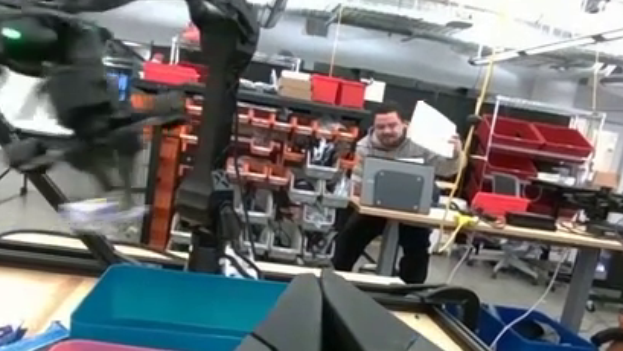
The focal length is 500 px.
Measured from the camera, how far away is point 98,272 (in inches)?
27.65

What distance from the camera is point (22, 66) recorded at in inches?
17.27

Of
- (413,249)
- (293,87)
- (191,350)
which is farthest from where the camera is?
(413,249)

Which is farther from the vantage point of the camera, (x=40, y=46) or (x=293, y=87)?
(x=293, y=87)

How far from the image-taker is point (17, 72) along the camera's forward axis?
1.448 feet

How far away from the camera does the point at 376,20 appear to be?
482.5cm

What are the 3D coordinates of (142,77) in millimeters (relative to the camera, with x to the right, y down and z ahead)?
(-902, -519, 2582)

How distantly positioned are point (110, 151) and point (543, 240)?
243.6cm

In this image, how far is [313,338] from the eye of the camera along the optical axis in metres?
0.07

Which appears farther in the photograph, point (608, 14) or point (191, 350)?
point (608, 14)

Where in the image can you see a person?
(389, 130)

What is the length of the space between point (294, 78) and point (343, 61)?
103.59 inches

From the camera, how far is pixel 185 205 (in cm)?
70.6

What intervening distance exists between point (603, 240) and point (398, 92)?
98.83 inches

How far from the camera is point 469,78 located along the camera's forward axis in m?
5.01

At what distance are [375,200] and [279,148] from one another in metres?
0.52

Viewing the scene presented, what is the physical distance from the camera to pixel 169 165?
8.266ft

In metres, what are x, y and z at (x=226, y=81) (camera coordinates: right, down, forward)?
(-0.123, -0.132, 0.701)
